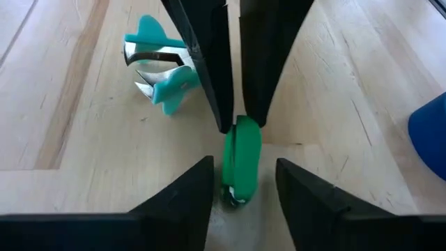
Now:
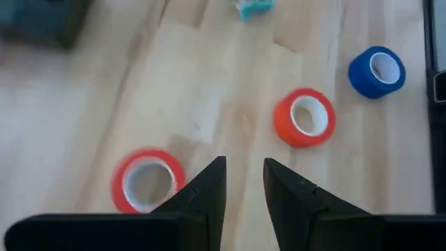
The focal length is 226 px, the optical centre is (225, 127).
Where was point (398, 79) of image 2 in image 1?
out of view
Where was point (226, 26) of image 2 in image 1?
[129, 140]
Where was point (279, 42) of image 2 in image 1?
hidden
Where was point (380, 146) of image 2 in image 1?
out of view
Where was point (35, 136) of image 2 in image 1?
out of view
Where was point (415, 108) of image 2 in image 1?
out of view
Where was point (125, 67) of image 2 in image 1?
out of view
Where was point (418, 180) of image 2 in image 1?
out of view
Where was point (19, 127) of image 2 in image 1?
out of view
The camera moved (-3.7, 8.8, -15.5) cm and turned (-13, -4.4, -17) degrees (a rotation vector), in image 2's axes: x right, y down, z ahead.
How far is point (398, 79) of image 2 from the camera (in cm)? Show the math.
Match in image 1: out of view, so can't triangulate
Depth by eye ≈ 26.8 cm
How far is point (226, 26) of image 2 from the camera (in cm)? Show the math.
Match in image 1: (129, 140)
Lens distortion: small
Corrected for the turn = (129, 140) rotated by (13, 4.4, 17) degrees = (154, 63)
Parallax in x = 154 − 226 = -72 px
Pixels from centre = 154 − 225 = -71 px
Depth = (focal length × move right − pixels from centre × move ahead) / parallax = (226 × (-3.7) − (-71) × (-15.5)) / (-72) = (-836.2 − 1100.5) / (-72) = -1936.7 / (-72) = 26.9 cm
